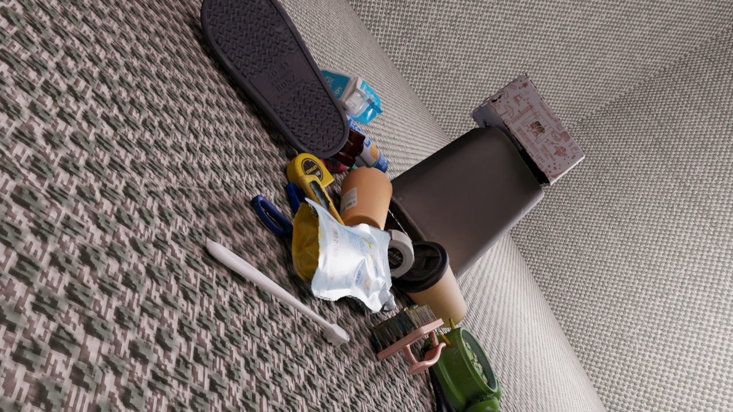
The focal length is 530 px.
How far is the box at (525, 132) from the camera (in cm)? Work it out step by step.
Edges: (496, 93), (560, 177)
Real span parallel to the image plane ~ 19.4 cm
Span in pixels = sqrt((560 - 496)**2 + (177 - 93)**2) = 106 px
Distance from the camera = focal length * real span / span in pixels = 530 * 19.4 / 106 = 97.0 cm
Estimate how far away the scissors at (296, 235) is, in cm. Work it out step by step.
Edges: (253, 197), (311, 281)
Real span parallel to the image plane ~ 11.5 cm
Span in pixels = sqrt((311 - 253)**2 + (281 - 197)**2) = 102 px
Distance from the camera = focal length * real span / span in pixels = 530 * 11.5 / 102 = 59.8 cm
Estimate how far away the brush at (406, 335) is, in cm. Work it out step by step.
Edges: (373, 343), (445, 343)
Real span parallel to the image plane ~ 8.9 cm
Span in pixels = 445 - 373 = 72 px
Distance from the camera = focal length * real span / span in pixels = 530 * 8.9 / 72 = 65.5 cm
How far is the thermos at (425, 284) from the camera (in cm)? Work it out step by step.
Edges: (413, 243), (456, 324)
Real span parallel to the image plane ~ 14.2 cm
Span in pixels = sqrt((456 - 413)**2 + (324 - 243)**2) = 92 px
Distance from the camera = focal length * real span / span in pixels = 530 * 14.2 / 92 = 81.8 cm
